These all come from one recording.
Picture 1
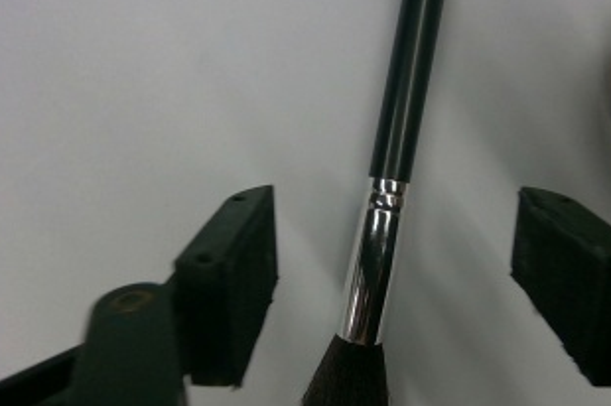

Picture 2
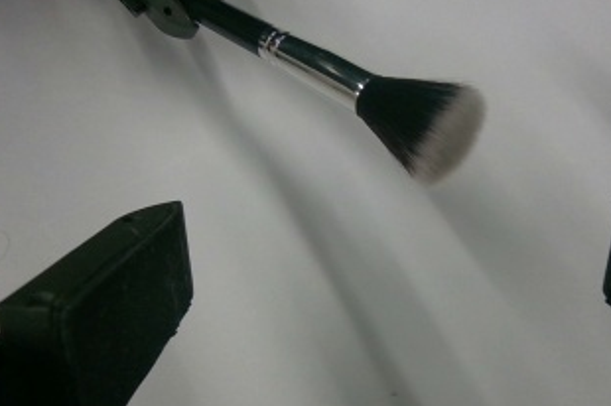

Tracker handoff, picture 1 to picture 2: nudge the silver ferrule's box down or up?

Up.

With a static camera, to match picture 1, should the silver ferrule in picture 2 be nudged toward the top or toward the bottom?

Toward the bottom.

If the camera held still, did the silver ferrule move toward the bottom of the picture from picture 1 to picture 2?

No.

